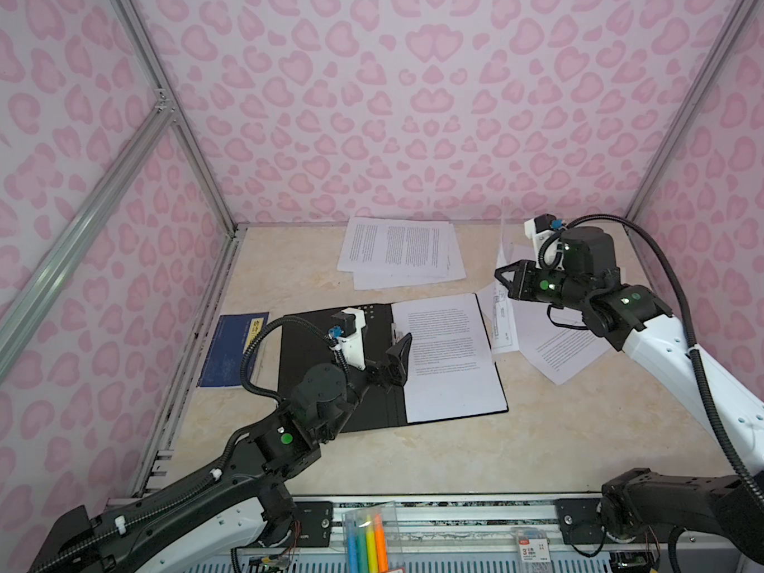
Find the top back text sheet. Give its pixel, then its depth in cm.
(368, 246), 118.0 cm
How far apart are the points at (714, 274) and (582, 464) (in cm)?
52.5
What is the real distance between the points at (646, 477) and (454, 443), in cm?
34.1
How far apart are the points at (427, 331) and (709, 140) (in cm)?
77.7
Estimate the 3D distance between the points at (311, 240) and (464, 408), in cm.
63.7
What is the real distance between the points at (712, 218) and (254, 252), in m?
1.15
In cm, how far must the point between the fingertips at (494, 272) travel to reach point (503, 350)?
14.1
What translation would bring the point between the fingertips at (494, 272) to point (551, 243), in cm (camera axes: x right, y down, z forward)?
6.5, -5.0, -11.7
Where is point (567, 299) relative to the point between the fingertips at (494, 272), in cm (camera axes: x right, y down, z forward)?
8.0, 3.6, -14.5
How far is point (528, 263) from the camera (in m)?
0.67
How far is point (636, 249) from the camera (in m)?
1.23
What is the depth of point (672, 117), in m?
1.01
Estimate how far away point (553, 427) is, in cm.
86.1
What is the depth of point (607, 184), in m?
1.17
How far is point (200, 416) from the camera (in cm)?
89.3
